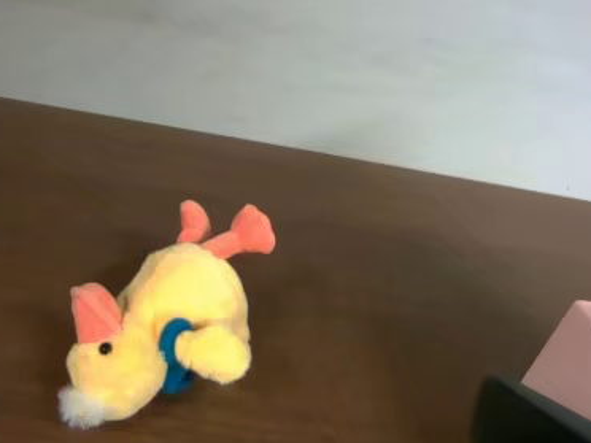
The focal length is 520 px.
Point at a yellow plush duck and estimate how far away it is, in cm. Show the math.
Position in the image: (162, 334)
Edge pixels: (72, 304), (247, 326)
Span in the image = √((247 − 72)² + (326 − 304)²) = 176 px
Actual span ≈ 9.6 cm
Depth = focal length × actual span / span in the image = 520 × 9.6 / 176 = 28.4 cm
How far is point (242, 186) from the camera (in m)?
0.518
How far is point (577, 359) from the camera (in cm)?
24.0
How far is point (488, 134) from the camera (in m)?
0.592
